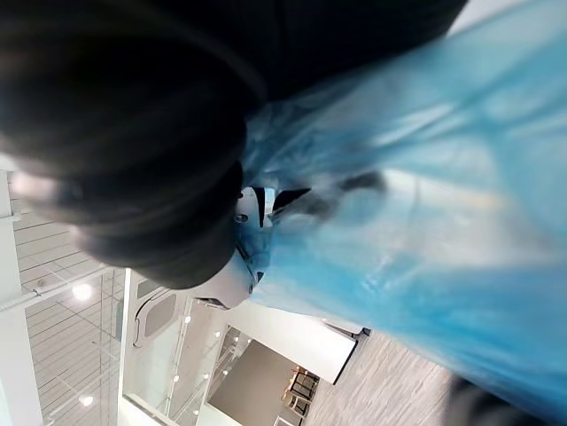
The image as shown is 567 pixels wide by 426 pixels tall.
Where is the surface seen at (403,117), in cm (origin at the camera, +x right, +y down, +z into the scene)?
(4.3, -3.5, 8.8)

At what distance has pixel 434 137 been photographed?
0.100 metres

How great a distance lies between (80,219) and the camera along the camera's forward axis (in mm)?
49

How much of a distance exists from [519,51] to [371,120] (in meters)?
0.063

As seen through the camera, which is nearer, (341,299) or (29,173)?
(29,173)

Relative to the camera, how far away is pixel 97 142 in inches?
1.60

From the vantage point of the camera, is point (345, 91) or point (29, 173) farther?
point (345, 91)

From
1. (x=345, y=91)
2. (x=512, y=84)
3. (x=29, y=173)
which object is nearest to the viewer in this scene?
(x=29, y=173)

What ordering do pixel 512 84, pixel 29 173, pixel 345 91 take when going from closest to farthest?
pixel 29 173 → pixel 345 91 → pixel 512 84

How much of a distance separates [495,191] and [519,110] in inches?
1.16

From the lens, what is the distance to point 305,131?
0.078m

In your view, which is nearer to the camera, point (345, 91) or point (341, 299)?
point (345, 91)

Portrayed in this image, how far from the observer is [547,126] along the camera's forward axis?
88 mm

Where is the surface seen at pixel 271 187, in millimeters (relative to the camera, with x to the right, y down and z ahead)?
(-1, -13, 93)

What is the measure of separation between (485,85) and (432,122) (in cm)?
2.3

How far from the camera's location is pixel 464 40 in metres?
0.121

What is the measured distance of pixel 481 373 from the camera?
0.294 feet

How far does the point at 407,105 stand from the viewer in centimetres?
8.4

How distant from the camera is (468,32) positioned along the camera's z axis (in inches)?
4.78

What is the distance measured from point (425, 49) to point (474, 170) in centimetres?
4.9

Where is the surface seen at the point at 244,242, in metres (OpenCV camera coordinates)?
(-0.012, 0.007, 0.099)

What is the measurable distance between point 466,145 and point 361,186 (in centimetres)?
4.1

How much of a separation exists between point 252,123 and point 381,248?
6.4cm
